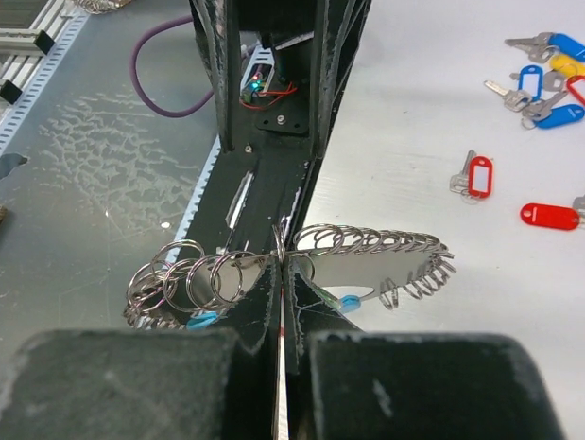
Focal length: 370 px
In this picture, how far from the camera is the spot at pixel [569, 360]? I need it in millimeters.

302 millimeters.

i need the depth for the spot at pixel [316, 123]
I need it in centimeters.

14.4 centimeters.

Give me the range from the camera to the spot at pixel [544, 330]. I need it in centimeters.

31.4 centimeters.

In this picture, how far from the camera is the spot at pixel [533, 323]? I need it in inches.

12.5 inches.

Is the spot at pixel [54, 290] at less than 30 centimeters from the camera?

No.

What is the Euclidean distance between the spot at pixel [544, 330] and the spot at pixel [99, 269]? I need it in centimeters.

45.5 centimeters.

